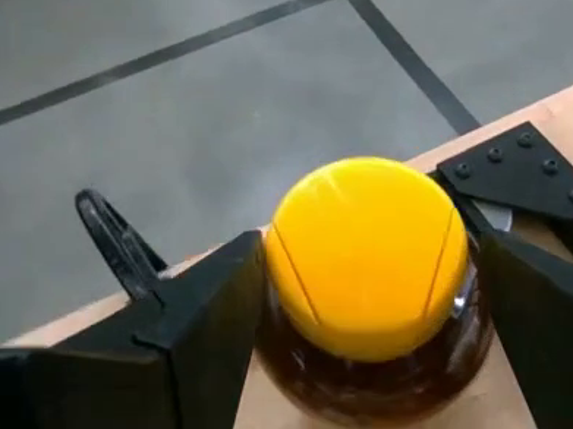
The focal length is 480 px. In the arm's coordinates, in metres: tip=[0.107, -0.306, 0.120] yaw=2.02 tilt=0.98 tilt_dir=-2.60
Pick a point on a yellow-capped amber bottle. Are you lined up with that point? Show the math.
Yellow-capped amber bottle: at (367, 287)
Going straight down, the gripper lands at: (380, 248)
Error right in the picture ≈ -0.003 m
Error up in the picture ≈ -0.012 m
Picture right, in the arm's axes = (cos(yaw), sin(yaw)) = (cos(2.02), sin(2.02)) = (-0.434, 0.901)
Picture up, in the arm's axes = (-sin(yaw), cos(yaw)) = (-0.901, -0.434)
Move = error right * picture right + error up * picture up = -0.003 * (-0.434, 0.901) + (-0.012) * (-0.901, -0.434) = (0.012, 0.003) m
New position = tip + move = (0.107, -0.306) + (0.012, 0.003) = (0.119, -0.303) m
Length of the move = sqrt(0.012^2 + 0.003^2) = 0.012 m
Lined up (within 0.02 m)? 0.012 < 0.02, so yes
